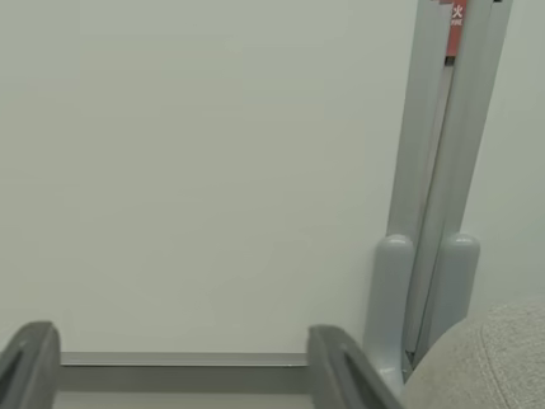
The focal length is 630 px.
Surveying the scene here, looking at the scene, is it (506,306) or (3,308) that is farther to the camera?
(3,308)

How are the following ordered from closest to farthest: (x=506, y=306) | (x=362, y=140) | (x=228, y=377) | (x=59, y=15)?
(x=506, y=306) → (x=59, y=15) → (x=362, y=140) → (x=228, y=377)

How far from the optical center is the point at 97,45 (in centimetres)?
59.4

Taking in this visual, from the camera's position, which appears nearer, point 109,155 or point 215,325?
point 109,155

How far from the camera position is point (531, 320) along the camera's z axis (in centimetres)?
37.9

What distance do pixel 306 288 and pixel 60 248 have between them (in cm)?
28.3

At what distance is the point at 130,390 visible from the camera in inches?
30.58

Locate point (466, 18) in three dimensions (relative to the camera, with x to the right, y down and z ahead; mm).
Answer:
(171, -165, 624)

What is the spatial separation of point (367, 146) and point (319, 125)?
5.4 centimetres

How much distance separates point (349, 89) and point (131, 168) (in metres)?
0.228

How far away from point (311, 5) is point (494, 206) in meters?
0.280

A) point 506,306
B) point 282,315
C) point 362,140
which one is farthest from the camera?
point 282,315

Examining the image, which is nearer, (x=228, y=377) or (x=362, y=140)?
(x=362, y=140)

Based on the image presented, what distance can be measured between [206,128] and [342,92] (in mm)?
134

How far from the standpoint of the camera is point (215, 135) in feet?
2.097

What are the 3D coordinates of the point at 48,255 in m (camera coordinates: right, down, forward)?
(-0.251, 0.056, 0.673)

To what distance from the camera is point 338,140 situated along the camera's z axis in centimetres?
65.4

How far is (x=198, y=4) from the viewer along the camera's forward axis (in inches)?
23.28

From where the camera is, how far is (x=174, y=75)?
24.12 inches

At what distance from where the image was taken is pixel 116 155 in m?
0.636

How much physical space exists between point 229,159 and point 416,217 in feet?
0.680

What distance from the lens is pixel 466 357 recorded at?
375 millimetres

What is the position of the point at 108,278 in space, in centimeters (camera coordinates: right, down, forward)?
(-18.7, 8.4, 69.1)
